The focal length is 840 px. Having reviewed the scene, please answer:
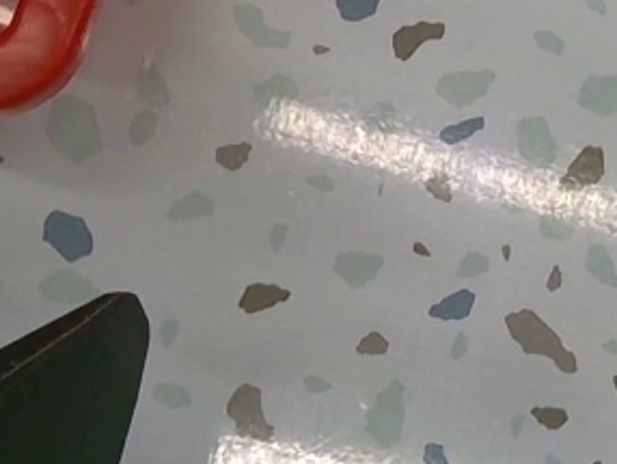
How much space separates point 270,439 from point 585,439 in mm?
107

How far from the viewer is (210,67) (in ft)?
0.86

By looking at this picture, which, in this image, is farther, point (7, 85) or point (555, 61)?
point (555, 61)

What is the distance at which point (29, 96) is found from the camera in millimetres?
182

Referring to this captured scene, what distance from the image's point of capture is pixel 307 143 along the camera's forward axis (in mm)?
266

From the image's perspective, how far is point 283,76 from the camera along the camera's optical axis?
0.869 ft

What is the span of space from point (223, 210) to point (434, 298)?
73 mm

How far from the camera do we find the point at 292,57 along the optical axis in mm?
265

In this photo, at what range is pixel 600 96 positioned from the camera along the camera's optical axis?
280 mm

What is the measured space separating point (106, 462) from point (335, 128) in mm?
151

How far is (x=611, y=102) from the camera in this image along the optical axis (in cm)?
28.0

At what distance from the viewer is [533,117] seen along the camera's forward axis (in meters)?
0.28

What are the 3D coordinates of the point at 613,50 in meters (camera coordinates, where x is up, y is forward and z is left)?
(0.063, 0.280, -0.107)

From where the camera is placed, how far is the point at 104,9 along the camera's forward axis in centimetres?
25.8

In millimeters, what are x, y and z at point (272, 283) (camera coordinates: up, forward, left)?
(-16, 266, 10)

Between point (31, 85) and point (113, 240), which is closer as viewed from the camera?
point (31, 85)

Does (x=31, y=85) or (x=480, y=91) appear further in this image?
(x=480, y=91)

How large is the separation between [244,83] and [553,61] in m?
0.10

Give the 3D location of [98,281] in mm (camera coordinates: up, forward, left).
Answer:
(-14, 260, 61)

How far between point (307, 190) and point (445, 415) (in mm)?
86

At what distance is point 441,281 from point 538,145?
0.06 m
